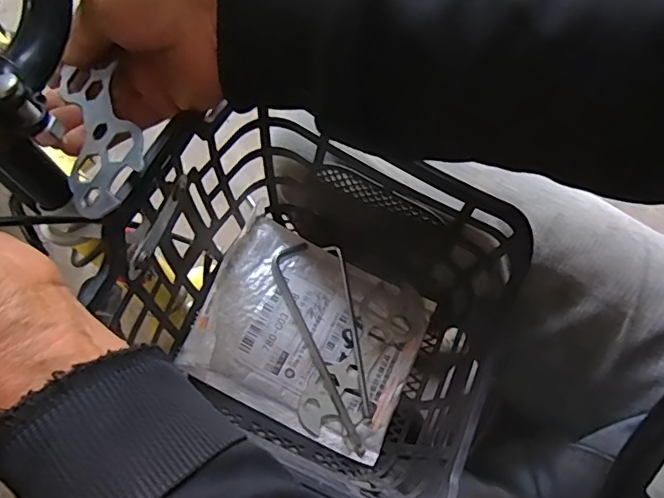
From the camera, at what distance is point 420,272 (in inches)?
15.44

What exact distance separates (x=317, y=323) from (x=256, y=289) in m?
0.05

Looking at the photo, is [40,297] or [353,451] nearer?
[40,297]

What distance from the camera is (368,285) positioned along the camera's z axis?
404 mm

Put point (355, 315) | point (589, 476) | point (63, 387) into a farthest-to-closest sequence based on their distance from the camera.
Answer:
point (355, 315) > point (589, 476) > point (63, 387)

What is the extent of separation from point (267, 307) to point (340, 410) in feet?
0.29

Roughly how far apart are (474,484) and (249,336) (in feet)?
0.64

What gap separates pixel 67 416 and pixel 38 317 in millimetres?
38

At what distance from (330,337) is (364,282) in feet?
0.17

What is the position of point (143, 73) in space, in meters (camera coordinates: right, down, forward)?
(-0.101, -0.094, 0.283)

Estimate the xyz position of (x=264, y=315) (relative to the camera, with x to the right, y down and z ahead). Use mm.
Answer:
(-48, 47, 376)

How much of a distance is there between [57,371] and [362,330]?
0.764ft

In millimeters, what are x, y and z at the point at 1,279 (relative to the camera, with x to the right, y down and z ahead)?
(-118, 11, 188)

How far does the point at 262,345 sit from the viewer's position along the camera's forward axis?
0.37 metres

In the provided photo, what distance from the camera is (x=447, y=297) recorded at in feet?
1.27

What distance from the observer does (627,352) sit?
0.34 m

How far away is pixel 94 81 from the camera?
0.28 m

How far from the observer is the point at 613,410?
0.35 m

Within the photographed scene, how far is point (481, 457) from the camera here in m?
0.40

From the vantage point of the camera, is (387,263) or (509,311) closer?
(509,311)

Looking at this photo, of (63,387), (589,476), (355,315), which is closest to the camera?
(63,387)

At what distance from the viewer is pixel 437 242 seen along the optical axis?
13.94 inches

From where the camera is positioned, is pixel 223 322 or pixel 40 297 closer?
pixel 40 297
